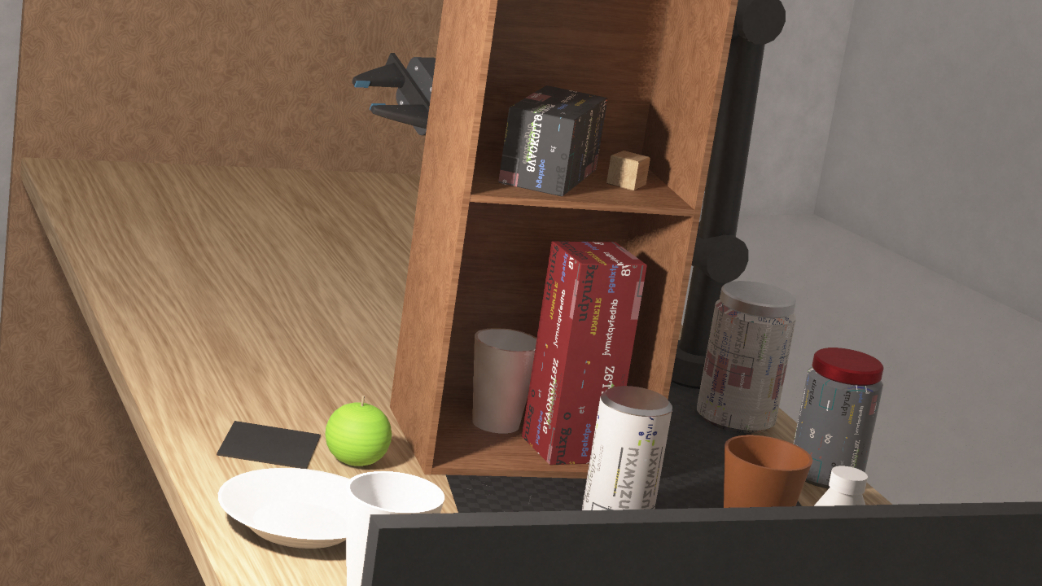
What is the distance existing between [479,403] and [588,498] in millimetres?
208

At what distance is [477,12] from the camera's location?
1873 millimetres

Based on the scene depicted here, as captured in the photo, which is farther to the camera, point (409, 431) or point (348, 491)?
point (409, 431)

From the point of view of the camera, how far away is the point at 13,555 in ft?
9.808

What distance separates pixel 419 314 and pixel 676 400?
0.373 meters

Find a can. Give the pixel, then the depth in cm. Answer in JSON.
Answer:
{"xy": [628, 449], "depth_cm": 187.7}

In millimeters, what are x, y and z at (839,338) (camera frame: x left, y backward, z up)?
(-860, -5633, -122)

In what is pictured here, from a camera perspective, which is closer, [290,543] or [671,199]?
[290,543]

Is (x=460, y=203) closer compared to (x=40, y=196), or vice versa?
(x=460, y=203)

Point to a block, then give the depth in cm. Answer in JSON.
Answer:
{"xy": [628, 170], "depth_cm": 198.3}

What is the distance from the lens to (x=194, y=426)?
2003 mm

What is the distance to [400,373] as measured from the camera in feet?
6.834

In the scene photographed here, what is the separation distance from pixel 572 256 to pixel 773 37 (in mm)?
387

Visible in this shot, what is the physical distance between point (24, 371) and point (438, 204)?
44.44 inches

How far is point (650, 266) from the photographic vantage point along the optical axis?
2057 mm

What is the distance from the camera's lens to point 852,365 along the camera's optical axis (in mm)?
2060

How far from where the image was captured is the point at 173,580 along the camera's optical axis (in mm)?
3091

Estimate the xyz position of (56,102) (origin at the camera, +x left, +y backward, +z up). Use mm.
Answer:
(621, -2790, 255)

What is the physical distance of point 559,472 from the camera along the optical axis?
6.588ft
